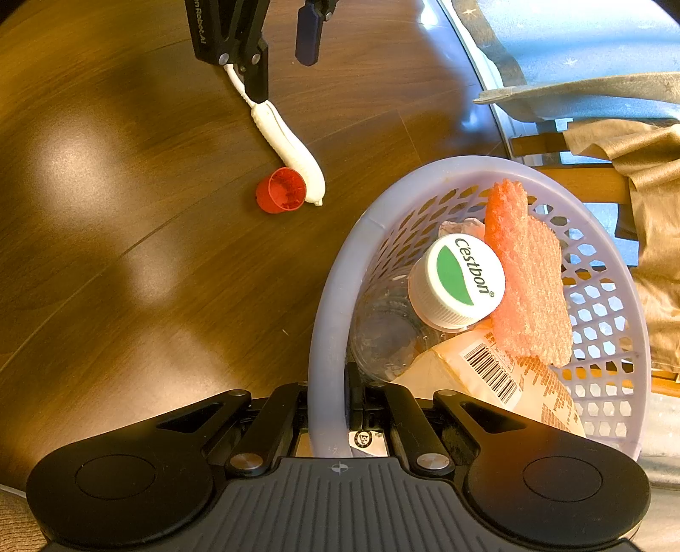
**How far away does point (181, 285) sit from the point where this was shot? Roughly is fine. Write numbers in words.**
twenty-three centimetres

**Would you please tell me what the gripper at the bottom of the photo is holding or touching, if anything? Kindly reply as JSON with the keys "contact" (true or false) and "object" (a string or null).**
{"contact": true, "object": "rim of the lavender plastic basket"}

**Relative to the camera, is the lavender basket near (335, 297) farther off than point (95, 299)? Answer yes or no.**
no

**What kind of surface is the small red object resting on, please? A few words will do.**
Shiny brown wooden surface

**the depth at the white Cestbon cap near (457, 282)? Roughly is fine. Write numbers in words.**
eleven centimetres

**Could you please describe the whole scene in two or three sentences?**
A black gripper is at the rim of a pale lavender plastic basket that holds a clear bottle with a white cap, a piece of orange foam netting and a wrapper with a barcode. A small red cup-like object and a long white item lie outside the basket on a shiny brown wooden surface. Part of another black gripper shows at the top, and blue and tan fabric is on the right.

